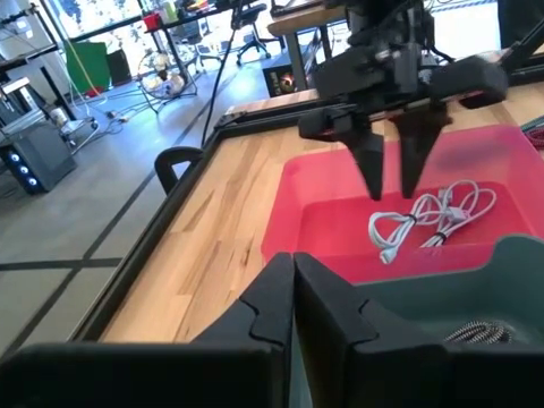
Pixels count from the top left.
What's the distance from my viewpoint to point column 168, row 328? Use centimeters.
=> 39.1 cm
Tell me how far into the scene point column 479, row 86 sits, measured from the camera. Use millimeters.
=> 274 mm
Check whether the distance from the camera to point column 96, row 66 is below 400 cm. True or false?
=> false
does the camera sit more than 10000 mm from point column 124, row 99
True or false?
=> false
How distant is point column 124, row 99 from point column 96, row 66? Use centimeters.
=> 53.7 cm
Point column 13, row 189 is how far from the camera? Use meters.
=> 3.821 m
